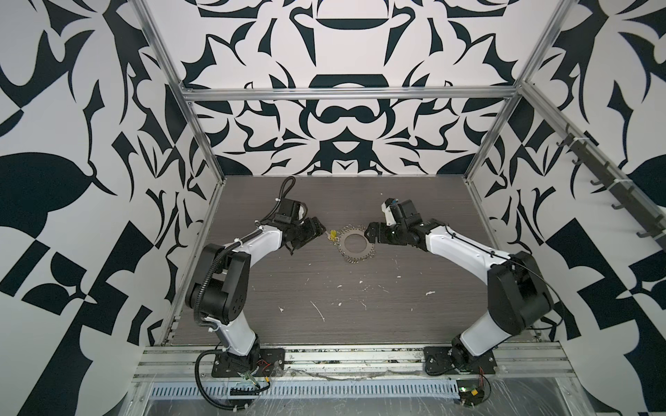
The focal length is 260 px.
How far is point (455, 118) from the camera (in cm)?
105.5
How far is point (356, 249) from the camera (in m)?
0.986
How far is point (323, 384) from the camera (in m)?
0.722
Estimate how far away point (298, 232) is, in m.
0.813
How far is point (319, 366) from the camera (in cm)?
75.3
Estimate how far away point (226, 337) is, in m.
0.563
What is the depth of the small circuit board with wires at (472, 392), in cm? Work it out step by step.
Actual size ~ 7.6 cm
Opposite edges: (458, 394), (485, 390)
Size in the image = sqrt((485 - 458)**2 + (394 - 390)**2) = 27 px
Depth = focal length * actual size / size in the image = 260 * 7.6 / 27 = 73.2 cm
